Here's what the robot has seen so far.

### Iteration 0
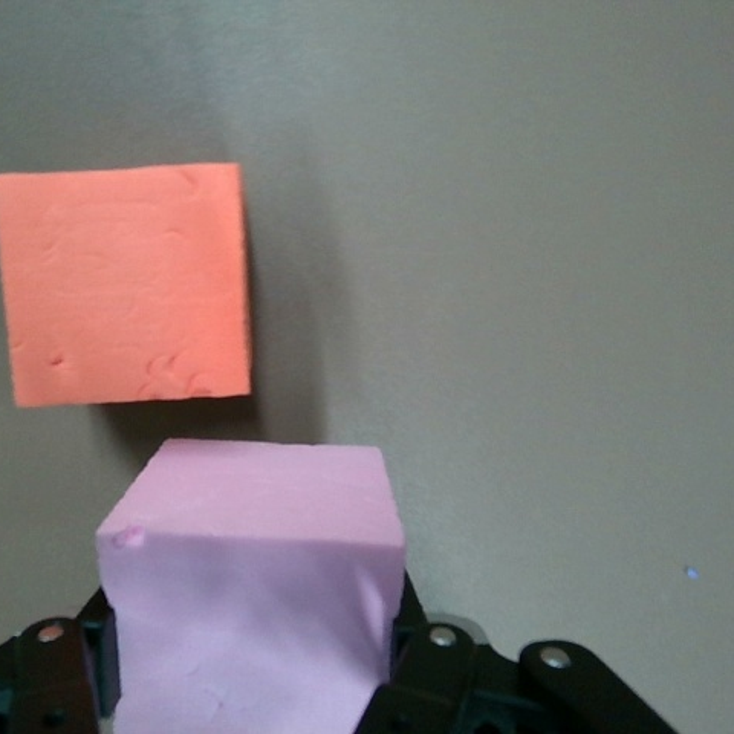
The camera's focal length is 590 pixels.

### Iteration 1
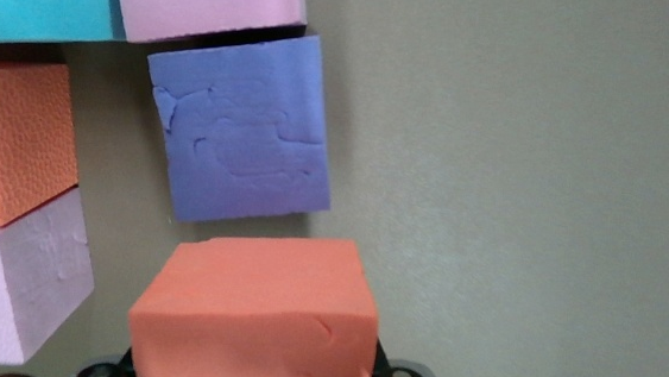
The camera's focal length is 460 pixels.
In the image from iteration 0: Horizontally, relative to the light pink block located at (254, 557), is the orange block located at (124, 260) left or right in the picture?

Left.

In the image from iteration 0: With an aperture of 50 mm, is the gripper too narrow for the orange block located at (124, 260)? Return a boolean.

True

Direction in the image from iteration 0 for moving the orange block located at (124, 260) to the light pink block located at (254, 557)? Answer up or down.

Down.

